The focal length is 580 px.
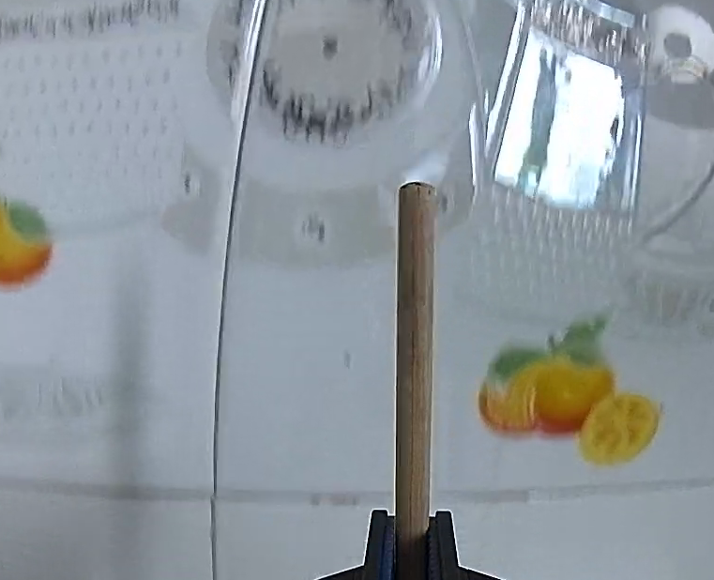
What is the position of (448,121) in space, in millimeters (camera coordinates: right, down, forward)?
(30, -58, 192)

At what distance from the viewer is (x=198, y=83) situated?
0.565 feet

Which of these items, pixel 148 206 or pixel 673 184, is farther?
pixel 673 184

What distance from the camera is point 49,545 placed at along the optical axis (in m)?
0.194

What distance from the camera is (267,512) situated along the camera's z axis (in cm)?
21.1

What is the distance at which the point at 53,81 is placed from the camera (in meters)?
0.161

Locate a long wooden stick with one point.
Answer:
(413,377)

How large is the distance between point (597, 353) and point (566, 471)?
0.185ft

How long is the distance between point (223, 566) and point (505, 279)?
16.0cm

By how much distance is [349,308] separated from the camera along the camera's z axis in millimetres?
200

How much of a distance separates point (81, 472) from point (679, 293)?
0.258 m

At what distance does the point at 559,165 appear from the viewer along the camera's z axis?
20.3 centimetres

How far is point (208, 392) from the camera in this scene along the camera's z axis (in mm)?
195

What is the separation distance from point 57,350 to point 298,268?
89 mm

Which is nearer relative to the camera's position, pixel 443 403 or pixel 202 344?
pixel 202 344

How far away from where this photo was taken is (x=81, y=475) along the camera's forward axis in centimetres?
19.1

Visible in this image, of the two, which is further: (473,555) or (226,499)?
(473,555)

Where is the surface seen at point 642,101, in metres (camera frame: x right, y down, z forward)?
(0.111, -0.080, 0.204)
